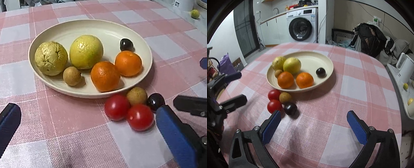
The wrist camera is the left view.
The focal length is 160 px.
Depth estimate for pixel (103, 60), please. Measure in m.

Approx. 0.264 m

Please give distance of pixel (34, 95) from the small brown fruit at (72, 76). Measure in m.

Approx. 0.060 m

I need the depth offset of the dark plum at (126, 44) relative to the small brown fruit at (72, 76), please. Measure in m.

Approx. 0.066 m

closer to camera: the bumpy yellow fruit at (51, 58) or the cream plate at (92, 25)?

The bumpy yellow fruit

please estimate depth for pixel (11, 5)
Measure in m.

Approx. 1.047 m

